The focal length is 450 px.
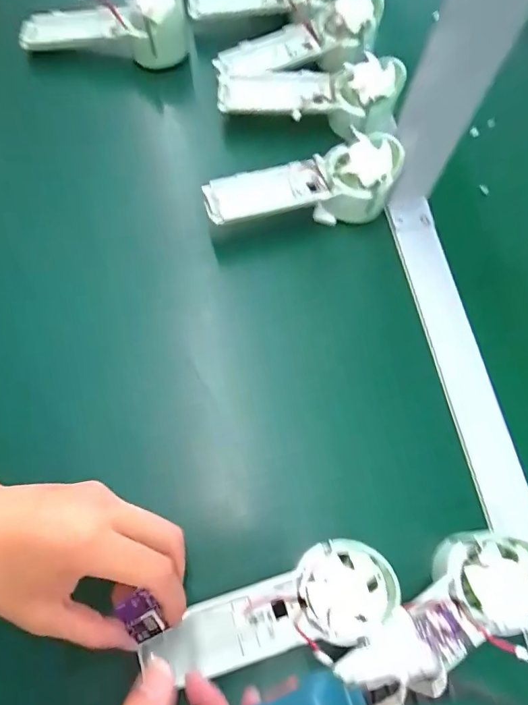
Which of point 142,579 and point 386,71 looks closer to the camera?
point 142,579

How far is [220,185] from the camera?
1.380 feet

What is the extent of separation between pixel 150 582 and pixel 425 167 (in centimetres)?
42.0

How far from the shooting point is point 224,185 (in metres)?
0.420

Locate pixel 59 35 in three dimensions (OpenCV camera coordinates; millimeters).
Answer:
(-222, -335, 509)

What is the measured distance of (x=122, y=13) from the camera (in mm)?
501

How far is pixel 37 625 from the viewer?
0.719ft

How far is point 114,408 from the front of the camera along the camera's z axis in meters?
0.888

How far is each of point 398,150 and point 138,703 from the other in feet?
1.443

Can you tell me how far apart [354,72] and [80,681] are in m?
0.570

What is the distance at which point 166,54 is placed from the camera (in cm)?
51.4

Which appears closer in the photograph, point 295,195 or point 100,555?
point 100,555

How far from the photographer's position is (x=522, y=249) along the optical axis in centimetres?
59.1

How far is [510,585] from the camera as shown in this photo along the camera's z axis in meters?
0.295

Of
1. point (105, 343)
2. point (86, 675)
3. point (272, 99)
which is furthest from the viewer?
point (105, 343)

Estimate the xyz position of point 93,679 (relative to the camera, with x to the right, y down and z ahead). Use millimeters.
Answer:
(-118, 227, 280)

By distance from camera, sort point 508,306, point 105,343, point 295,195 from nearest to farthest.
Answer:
point 295,195 < point 508,306 < point 105,343

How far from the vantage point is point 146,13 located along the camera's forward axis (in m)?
0.492

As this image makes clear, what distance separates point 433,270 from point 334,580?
1.080 feet

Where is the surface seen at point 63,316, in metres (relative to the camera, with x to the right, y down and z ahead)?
(-0.368, -0.061, 0.807)

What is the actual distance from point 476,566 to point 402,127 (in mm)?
362

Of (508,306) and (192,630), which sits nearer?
(192,630)

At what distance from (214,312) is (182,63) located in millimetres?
354
